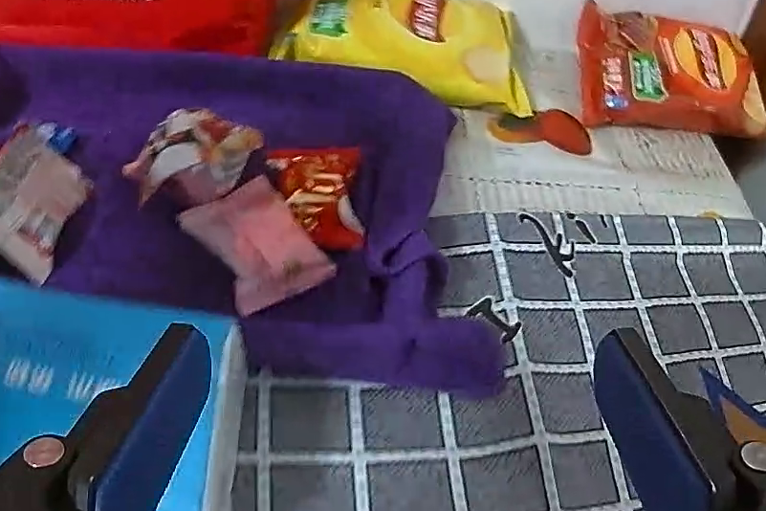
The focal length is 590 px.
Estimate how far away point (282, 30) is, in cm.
42.4
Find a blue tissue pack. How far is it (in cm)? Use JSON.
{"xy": [28, 377], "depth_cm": 18.3}
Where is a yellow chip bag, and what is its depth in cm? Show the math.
Pixel: (411, 37)
Edges: (290, 16), (520, 65)
Size in the image = √((520 − 290)² + (65 − 16)²) = 235 px
Real size ≈ 17.6 cm
Distance from the camera = focal length × real size ÷ size in the image = 590 × 17.6 ÷ 235 = 44.2 cm
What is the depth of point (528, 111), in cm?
42.6
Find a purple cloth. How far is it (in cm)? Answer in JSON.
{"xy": [220, 92], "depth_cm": 39.1}
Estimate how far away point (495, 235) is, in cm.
33.8
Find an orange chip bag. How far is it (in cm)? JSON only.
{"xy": [673, 81], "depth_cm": 44.7}
